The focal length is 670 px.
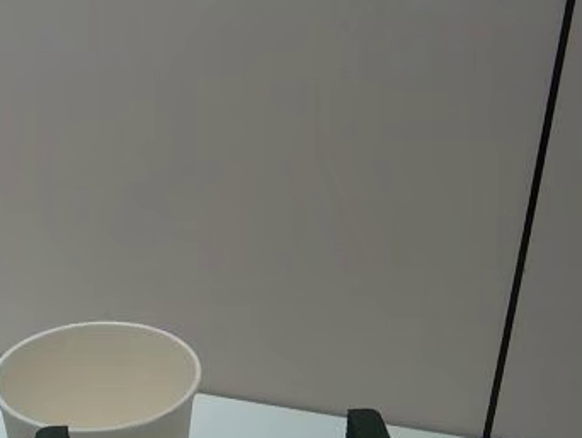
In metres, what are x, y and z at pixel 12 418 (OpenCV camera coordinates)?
(-0.107, 0.077, 0.244)

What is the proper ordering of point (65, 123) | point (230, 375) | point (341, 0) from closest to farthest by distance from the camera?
point (341, 0) < point (65, 123) < point (230, 375)

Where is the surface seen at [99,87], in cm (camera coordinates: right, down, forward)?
(-12.0, -8.3, 41.2)

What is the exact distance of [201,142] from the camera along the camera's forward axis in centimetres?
41.4

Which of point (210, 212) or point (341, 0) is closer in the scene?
point (341, 0)

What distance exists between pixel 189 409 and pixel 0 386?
82mm

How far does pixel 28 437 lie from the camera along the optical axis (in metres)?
0.24

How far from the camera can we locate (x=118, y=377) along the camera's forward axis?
31.6cm

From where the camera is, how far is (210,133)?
1.349 feet

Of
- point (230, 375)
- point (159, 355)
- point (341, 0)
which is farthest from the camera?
point (230, 375)

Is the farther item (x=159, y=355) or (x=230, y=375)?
(x=230, y=375)

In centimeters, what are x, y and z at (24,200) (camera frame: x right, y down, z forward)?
(-18.3, -1.3, 44.3)

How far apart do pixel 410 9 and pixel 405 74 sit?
1.34 inches

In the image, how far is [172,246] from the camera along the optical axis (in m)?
0.44

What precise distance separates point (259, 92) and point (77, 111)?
0.390 feet

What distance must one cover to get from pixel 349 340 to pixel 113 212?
17.6 centimetres

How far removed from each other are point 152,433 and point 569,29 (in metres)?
0.29

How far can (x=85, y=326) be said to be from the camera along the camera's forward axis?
1.020 ft

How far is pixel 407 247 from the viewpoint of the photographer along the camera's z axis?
41.7cm

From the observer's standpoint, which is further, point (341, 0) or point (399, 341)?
point (399, 341)

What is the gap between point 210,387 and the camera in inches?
18.40

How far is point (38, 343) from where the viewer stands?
0.30m

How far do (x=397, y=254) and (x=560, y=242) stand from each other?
0.09 m
